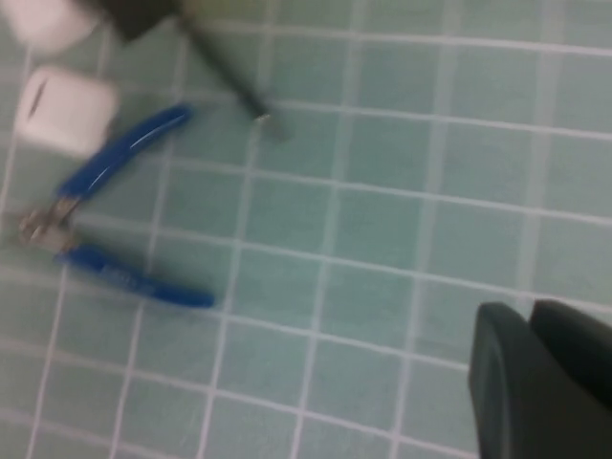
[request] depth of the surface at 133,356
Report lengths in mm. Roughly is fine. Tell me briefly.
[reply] Roughly 310 mm.
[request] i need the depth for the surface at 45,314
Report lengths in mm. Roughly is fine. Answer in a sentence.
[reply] I'd estimate 324 mm.
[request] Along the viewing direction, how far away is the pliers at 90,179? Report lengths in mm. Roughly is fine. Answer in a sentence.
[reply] I'd estimate 319 mm.
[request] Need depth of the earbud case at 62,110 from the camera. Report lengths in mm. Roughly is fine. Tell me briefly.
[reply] About 323 mm from the camera.
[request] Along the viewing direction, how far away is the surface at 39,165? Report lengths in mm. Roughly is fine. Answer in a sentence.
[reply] It's about 335 mm away.
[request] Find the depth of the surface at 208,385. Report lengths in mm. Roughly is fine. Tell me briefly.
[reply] Close to 306 mm.
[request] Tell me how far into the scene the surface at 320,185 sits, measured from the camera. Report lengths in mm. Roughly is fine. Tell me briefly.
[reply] Close to 308 mm.
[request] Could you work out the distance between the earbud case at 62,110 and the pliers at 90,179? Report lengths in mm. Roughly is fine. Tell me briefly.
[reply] Looks like 42 mm.
